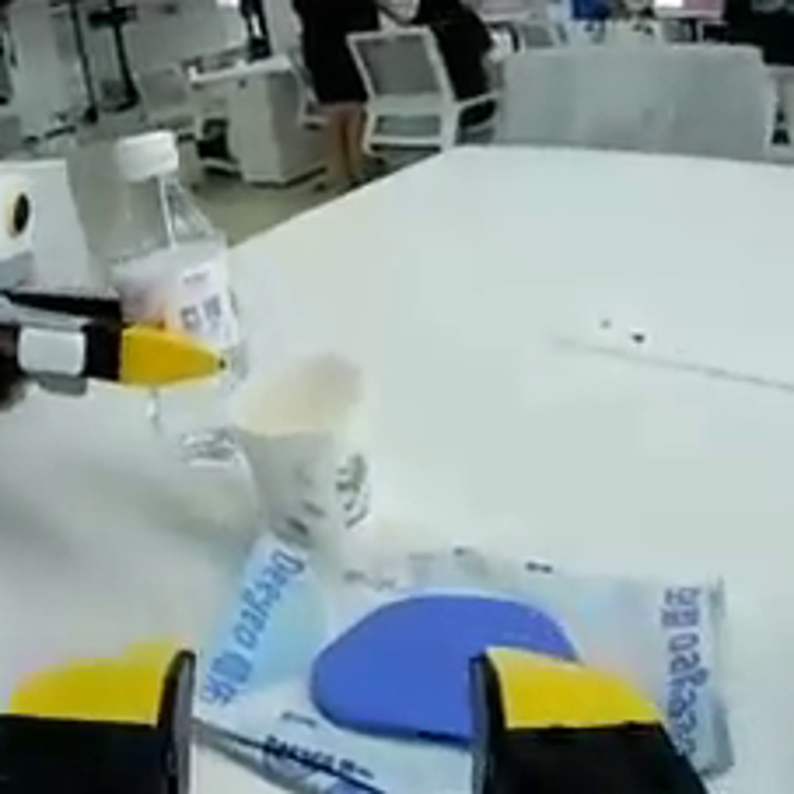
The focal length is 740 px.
Question: Tell me the width of the paper cup seen at (295, 417) in the real world. Give it in mm. No need to be exact.
Answer: 52 mm

